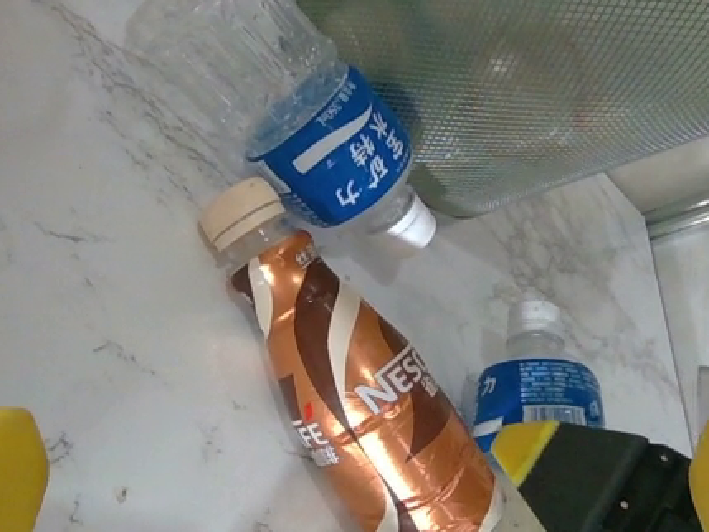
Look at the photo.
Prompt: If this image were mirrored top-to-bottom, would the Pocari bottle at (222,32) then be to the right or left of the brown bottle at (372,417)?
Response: left

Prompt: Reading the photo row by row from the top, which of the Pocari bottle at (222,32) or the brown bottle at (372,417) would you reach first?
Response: the Pocari bottle

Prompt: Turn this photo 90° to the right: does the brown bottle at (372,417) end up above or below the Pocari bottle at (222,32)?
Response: below

